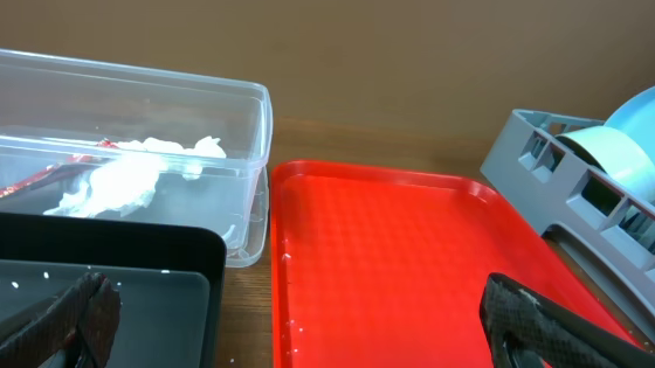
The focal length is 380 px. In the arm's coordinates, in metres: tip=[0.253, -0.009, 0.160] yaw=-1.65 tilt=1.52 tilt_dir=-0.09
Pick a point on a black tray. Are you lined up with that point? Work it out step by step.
Black tray: pixel (4, 238)
Where the gripper would land if it went straight down: below the picture
Error right in the picture ≈ -0.200 m
Error up in the picture ≈ 0.152 m
Picture right, in the arm's axes = (cos(yaw), sin(yaw)) = (cos(-1.65), sin(-1.65)) = (-0.079, -0.997)
Picture up, in the arm's axes = (-sin(yaw), cos(yaw)) = (0.997, -0.079)
Move = error right × picture right + error up × picture up = -0.200 × (-0.079, -0.997) + 0.152 × (0.997, -0.079) = (0.167, 0.187) m
Goal = tip + move = (0.253, -0.009) + (0.167, 0.187) = (0.420, 0.178) m
Length of the move = √(0.167² + 0.187²) = 0.251 m
Lined up (within 0.02 m)? 0.251 ≥ 0.02, so no
